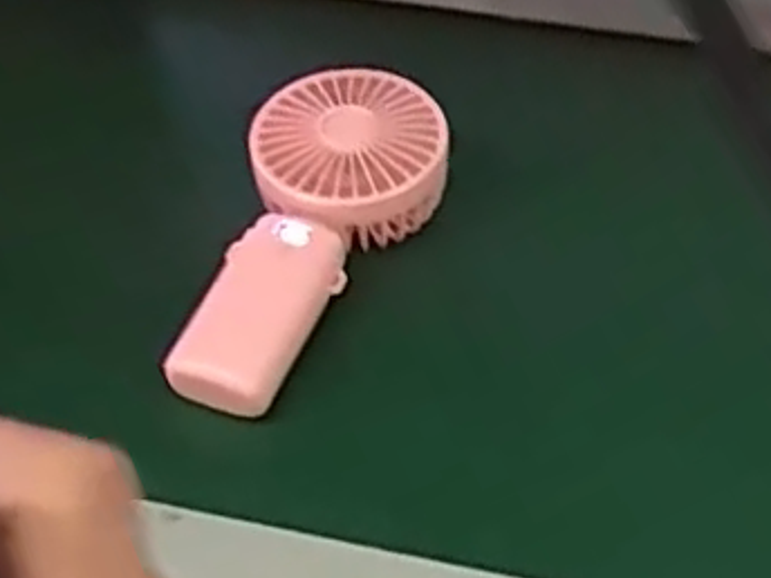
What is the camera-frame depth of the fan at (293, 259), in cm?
56.8
